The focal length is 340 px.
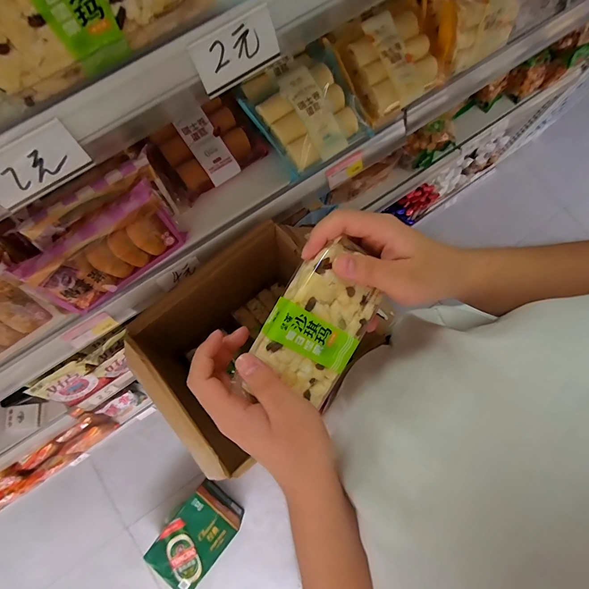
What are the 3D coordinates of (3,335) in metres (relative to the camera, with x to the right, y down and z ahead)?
(-0.377, 0.054, 0.446)

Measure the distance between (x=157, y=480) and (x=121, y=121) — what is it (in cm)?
140.7

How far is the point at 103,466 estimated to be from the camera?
131.5 centimetres

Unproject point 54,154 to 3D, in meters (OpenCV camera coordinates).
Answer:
(-0.170, -0.099, 0.244)

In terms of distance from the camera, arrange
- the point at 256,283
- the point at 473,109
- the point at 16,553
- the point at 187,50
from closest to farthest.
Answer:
the point at 187,50 → the point at 256,283 → the point at 473,109 → the point at 16,553

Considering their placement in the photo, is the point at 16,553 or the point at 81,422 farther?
the point at 16,553

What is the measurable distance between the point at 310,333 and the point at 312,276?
4.8 centimetres

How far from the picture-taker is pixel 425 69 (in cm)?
53.1

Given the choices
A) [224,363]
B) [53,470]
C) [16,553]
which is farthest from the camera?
[16,553]

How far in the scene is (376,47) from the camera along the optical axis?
510mm

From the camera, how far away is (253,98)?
0.50 m

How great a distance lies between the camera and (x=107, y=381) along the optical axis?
0.84m

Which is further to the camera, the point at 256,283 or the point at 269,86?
the point at 256,283

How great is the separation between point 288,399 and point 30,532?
1632 millimetres

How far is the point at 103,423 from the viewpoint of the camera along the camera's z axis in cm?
120.8

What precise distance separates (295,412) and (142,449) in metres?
1.32

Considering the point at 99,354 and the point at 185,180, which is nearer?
the point at 185,180

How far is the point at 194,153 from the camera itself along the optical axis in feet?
1.64

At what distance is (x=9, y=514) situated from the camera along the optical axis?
128.7 centimetres

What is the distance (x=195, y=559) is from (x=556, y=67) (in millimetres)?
1828

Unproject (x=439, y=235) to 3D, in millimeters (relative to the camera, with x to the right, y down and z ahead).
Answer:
(689, -281, 1634)

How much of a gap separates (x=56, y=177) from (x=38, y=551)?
64.88 inches

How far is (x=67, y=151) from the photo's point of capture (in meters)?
0.25
